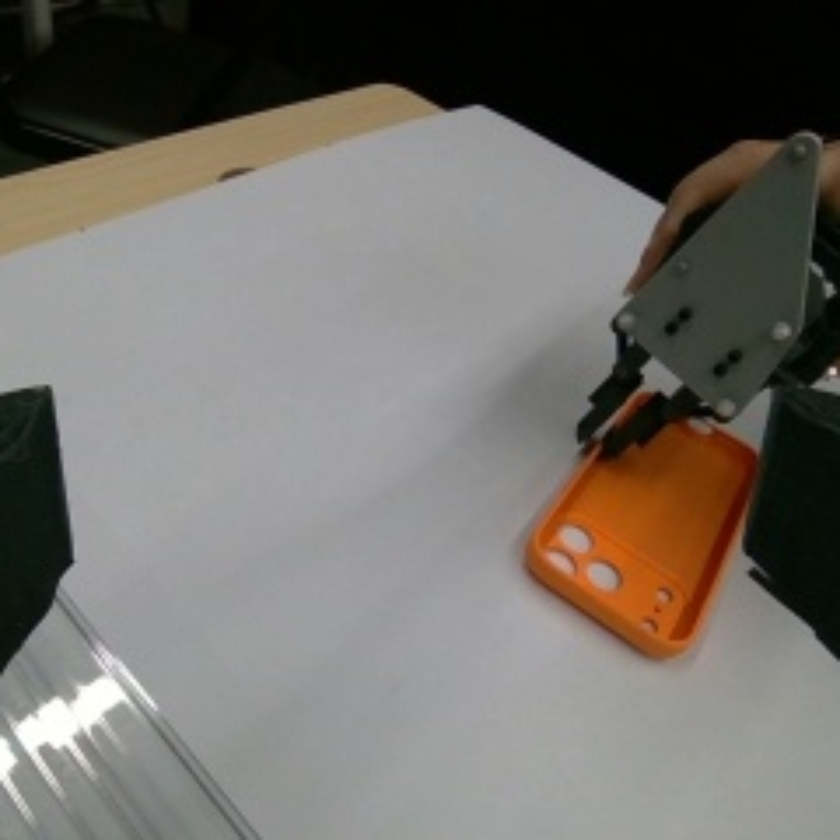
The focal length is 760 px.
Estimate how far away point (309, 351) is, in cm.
39.3
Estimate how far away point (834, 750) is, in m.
0.293
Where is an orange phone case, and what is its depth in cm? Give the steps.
Pixel: (642, 526)
Edge pixels: (577, 472), (721, 565)
Span in the image = √((721 − 577)² + (565 − 472)²) = 171 px
True span ≈ 7.5 cm
Depth = focal length × true span / span in the image = 760 × 7.5 / 171 = 33.3 cm
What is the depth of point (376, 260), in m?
0.466
